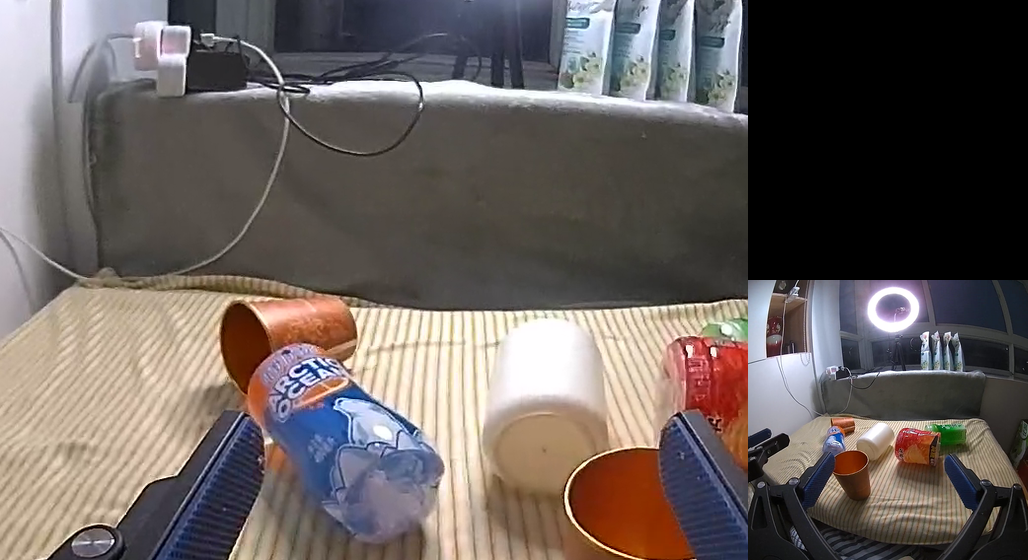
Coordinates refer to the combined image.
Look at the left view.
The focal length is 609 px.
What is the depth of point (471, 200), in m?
0.608
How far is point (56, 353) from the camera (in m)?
0.424
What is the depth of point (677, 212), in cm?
62.6
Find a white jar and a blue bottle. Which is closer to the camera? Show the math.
White jar: pixel (544, 404), depth ≈ 31.3 cm
Blue bottle: pixel (347, 448), depth ≈ 27.3 cm
Compare the depths: 27.3 < 31.3
Closer: blue bottle
